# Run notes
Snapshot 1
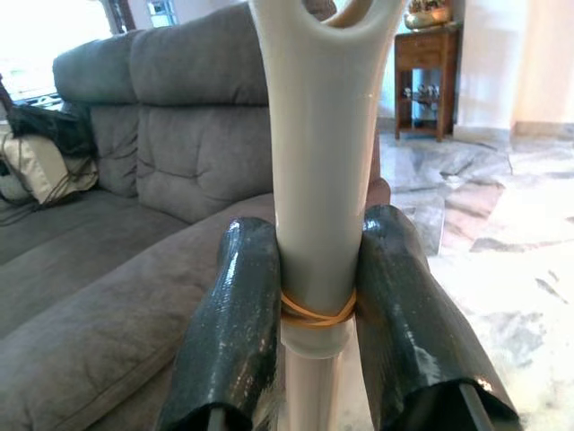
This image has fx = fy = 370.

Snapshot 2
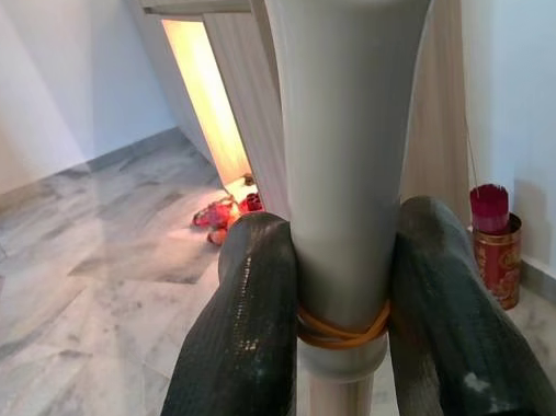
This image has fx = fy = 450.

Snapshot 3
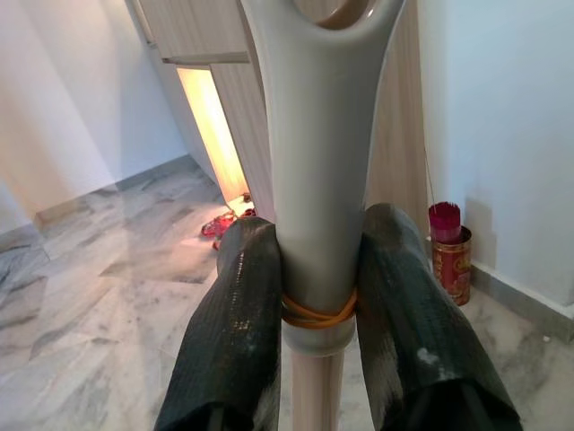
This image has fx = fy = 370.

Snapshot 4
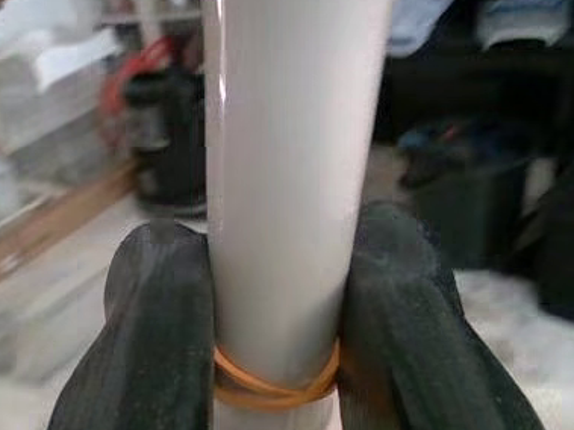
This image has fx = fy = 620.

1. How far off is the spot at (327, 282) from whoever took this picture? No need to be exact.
The spot at (327, 282) sits about 0.08 m away.
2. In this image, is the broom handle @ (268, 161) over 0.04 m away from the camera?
yes
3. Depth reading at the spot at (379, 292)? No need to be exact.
That's 0.08 m.
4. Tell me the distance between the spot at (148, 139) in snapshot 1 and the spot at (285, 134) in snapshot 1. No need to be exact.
The distance is about 1.15 m.
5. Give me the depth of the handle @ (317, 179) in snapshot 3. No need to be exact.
0.07 m, roughly.
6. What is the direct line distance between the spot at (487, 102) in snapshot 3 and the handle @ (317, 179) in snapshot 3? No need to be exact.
Just about 0.92 m.
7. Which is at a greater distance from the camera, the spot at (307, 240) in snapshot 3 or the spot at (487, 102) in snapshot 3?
Farther: the spot at (487, 102) in snapshot 3
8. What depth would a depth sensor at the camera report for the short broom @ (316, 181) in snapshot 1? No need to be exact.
0.07 m from the camera.
